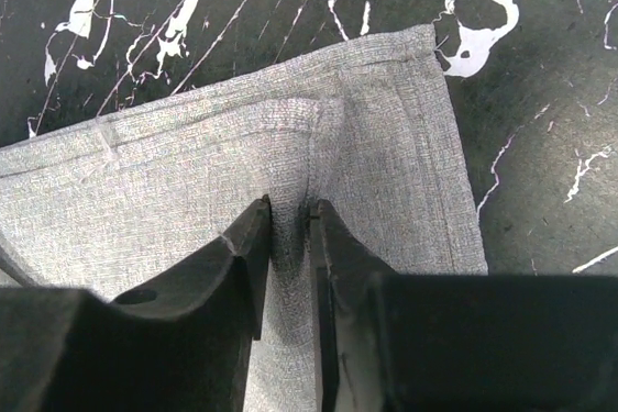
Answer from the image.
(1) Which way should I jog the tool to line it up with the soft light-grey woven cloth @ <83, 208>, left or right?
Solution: The soft light-grey woven cloth @ <83, 208>? left.
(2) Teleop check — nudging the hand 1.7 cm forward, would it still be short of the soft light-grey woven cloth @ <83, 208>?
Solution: Yes
